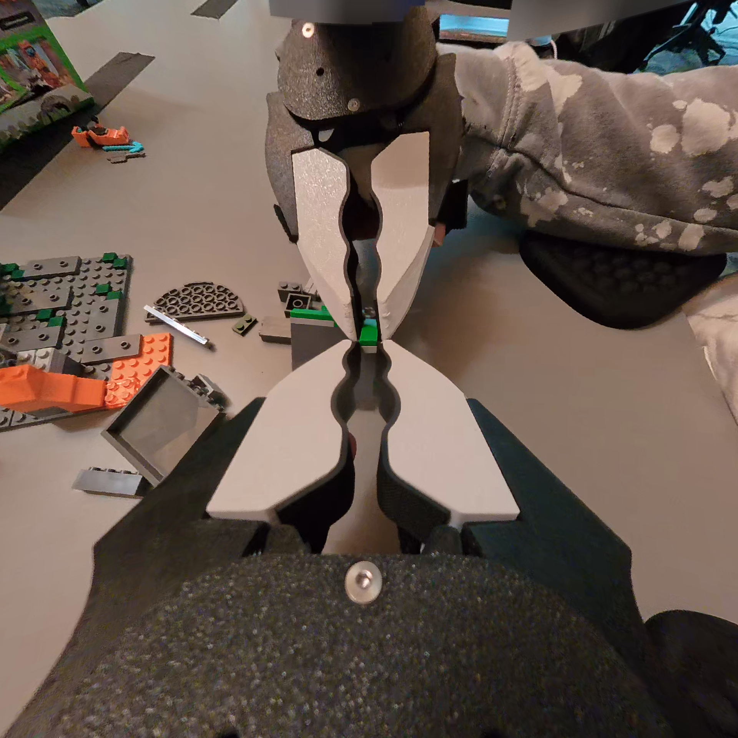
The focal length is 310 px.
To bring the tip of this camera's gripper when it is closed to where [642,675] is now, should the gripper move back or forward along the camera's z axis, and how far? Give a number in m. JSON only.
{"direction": "back", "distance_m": 0.100}

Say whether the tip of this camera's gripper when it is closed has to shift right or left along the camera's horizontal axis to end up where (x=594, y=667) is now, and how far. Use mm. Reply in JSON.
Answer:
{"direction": "right", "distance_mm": 31}

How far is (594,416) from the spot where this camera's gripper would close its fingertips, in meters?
0.164

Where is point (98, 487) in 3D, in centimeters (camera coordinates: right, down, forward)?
(-13.7, 6.0, 15.7)

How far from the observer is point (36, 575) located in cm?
14.5

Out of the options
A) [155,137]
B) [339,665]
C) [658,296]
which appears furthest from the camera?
[155,137]

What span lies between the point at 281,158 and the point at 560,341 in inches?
8.49

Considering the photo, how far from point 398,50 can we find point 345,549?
0.761 feet

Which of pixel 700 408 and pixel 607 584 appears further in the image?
pixel 700 408

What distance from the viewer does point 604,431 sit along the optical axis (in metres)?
0.197

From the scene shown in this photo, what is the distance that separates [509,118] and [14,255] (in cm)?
37.0

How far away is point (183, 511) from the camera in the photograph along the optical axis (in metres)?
0.062

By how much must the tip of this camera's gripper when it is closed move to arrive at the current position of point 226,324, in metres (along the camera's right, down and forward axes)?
(-0.099, -0.022, 0.074)

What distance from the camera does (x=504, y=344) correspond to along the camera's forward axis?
224 millimetres

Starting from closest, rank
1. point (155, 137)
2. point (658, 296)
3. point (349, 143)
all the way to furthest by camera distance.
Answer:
point (349, 143)
point (658, 296)
point (155, 137)

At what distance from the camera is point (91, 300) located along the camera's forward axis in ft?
0.701

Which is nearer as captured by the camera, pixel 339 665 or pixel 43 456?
pixel 339 665

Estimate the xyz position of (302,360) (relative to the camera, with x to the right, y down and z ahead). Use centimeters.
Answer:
(-3.9, -0.5, 18.4)

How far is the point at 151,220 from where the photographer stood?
262mm

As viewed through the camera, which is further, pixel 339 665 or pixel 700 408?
pixel 700 408

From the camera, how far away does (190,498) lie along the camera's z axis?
0.065 meters

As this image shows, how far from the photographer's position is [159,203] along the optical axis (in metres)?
0.272

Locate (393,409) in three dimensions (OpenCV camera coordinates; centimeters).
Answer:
(0.7, 1.2, 9.4)

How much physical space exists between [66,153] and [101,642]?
0.432 metres

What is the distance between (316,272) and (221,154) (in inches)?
10.46

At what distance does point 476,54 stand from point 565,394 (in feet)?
0.739

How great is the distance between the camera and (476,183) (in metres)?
0.239
